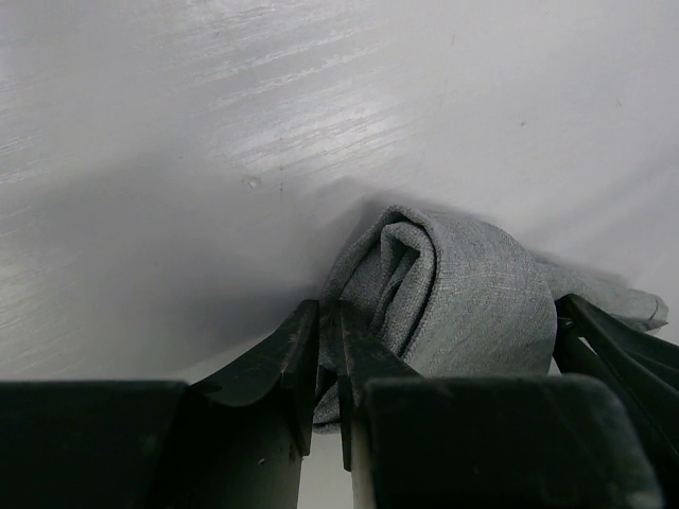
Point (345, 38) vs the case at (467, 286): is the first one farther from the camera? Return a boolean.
false
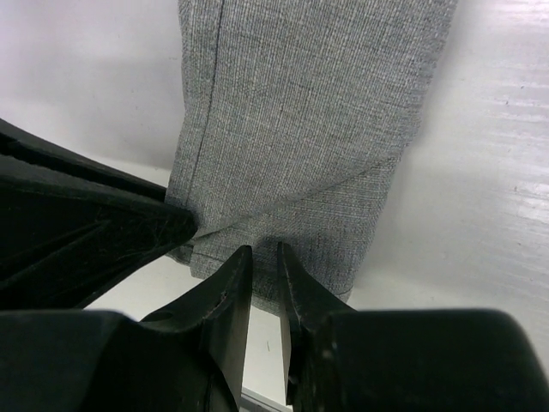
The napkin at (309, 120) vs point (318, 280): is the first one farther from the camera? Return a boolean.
false
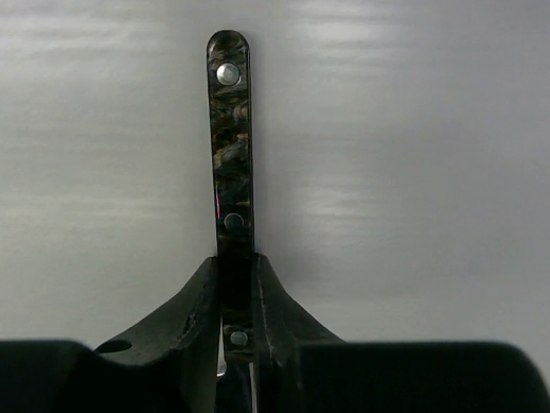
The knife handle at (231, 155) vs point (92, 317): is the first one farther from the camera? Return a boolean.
false
